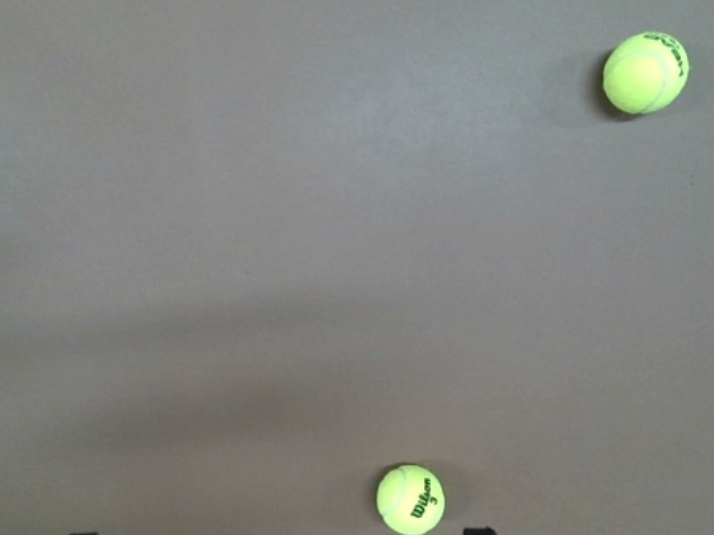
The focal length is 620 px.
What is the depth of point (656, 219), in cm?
59.1
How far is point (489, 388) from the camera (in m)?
0.633
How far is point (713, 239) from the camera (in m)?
0.593
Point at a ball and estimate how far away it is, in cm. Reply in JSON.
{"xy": [410, 499], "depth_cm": 60.0}
